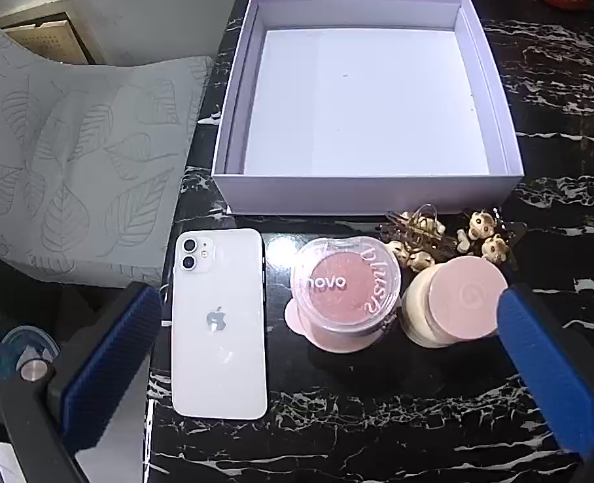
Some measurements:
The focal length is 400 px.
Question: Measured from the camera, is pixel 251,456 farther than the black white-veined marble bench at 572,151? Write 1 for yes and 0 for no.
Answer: 0

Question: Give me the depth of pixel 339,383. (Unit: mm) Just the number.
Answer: 258

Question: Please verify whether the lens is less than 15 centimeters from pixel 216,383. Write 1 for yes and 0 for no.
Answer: 0

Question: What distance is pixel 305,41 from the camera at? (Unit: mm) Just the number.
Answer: 335

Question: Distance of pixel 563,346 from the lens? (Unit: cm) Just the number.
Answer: 7.2

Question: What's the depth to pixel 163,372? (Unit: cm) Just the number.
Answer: 26.7

